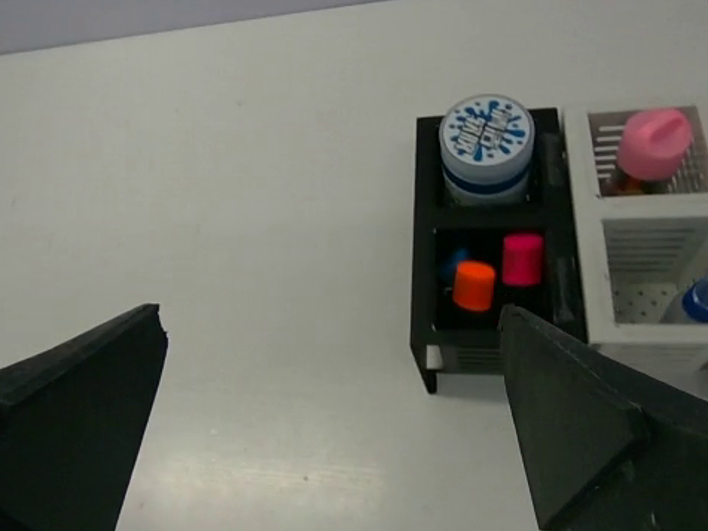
Edge to edge, the pink cap at (658, 136) spans 4 cm.
The true width of the blue-white patterned roll is 6 cm.
A grasp on the orange cap at (473, 293) requires a jaw opening of about 3 cm.
The orange cap at (473, 293) lies at a distance from the blue-white patterned roll at (485, 133) of about 11 cm.
